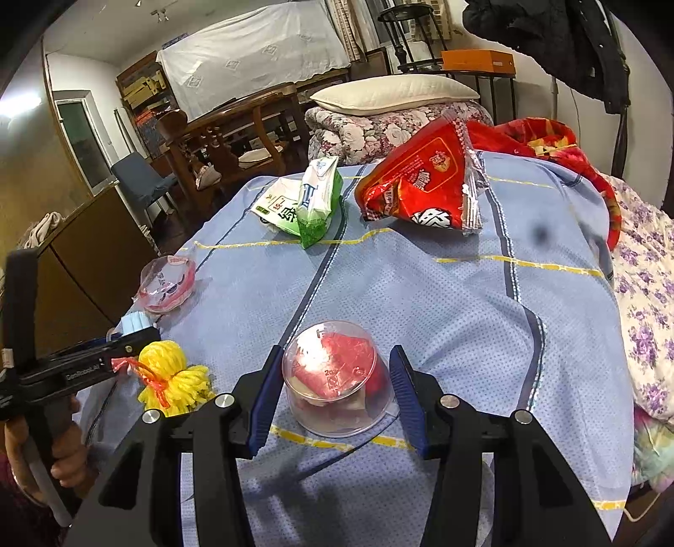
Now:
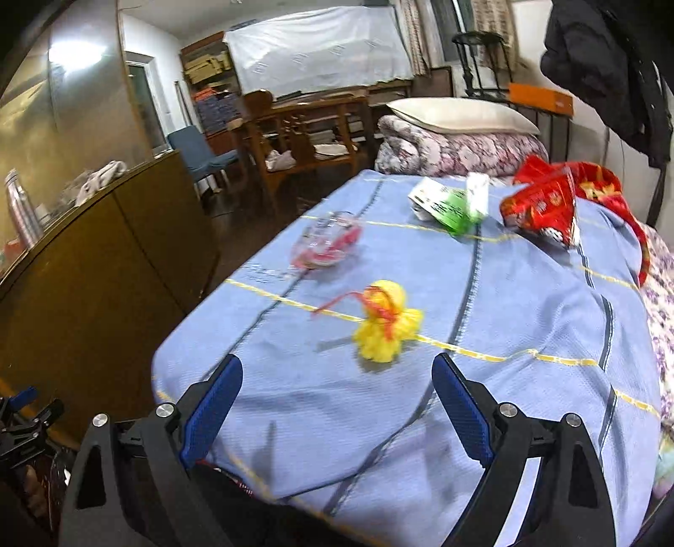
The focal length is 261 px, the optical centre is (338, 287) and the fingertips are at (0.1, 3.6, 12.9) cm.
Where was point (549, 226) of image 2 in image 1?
[429, 206]
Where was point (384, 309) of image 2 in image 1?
[146, 377]
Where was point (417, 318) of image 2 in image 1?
[186, 383]
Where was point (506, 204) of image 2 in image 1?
[368, 189]
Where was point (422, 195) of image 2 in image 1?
[268, 203]
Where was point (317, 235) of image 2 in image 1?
[148, 284]
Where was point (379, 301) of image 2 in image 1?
[141, 369]
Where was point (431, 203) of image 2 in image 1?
[279, 210]
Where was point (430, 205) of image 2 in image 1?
[277, 213]
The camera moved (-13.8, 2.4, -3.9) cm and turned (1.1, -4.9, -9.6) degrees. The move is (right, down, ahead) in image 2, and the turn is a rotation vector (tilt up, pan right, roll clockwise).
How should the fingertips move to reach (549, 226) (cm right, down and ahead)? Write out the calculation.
Same point in image 1: (429, 206)
Lens distortion: too large to triangulate
Depth ~ 20.3 cm
Right of the camera ~ 22.5 cm
Down from the camera ~ -6.5 cm
From the fingertips = (right, down, depth) - fingertips = (22.5, -6.5, 20.3) - (0.1, 3.6, 12.9) = (22.4, -10.1, 7.4) cm
Would closing now pinch that exact spot? no
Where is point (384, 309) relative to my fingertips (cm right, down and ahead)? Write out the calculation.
Same point in image 1: (146, 377)
Lens distortion: too large to triangulate
Depth ~ 16.6 cm
Right of the camera = (x - centre x) * depth / focal length = (384 - 338) * 16.6 / 261 = 2.9 cm
Down from the camera = (y - centre y) * depth / focal length = (309 - 287) * 16.6 / 261 = 1.4 cm
From the fingertips = (right, down, depth) - fingertips = (2.9, 1.4, 16.6) - (0.1, 3.6, 12.9) = (2.8, -2.2, 3.7) cm
Would closing now pinch that exact spot? no
